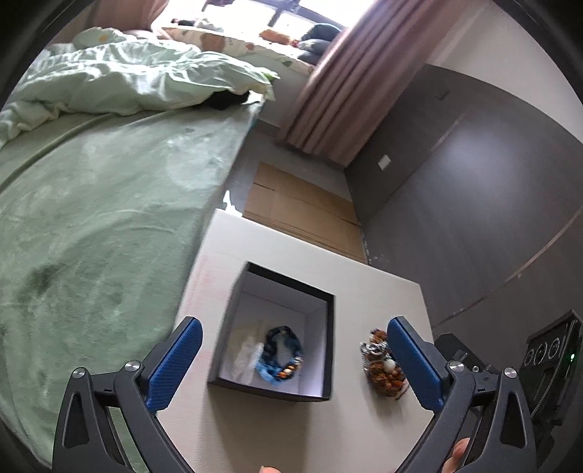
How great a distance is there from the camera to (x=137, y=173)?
27.0cm

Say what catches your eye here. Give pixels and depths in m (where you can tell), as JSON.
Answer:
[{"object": "black open box", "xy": [329, 349], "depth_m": 0.203}, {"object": "dark blue beaded bracelet", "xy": [282, 351]}, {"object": "white table", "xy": [277, 433], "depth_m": 0.171}]

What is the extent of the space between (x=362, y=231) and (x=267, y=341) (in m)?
1.165

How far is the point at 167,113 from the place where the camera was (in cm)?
39.1

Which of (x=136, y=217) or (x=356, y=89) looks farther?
(x=356, y=89)

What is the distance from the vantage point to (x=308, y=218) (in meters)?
1.145

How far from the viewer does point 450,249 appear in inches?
27.64

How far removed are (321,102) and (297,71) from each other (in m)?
0.294

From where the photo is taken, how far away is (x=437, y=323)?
664 millimetres

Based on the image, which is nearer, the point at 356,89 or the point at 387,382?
the point at 387,382

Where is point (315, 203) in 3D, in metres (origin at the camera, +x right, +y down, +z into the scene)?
(0.128, -0.280, 1.253)

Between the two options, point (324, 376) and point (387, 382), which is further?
point (387, 382)

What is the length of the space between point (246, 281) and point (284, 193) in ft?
3.328

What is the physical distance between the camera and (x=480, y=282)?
1.797 ft

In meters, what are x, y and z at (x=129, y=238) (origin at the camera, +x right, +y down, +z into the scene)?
(-0.194, -0.018, 0.213)

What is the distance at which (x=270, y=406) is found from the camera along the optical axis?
188 millimetres

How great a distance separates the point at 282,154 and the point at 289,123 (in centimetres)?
23.0

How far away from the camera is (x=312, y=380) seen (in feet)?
0.648
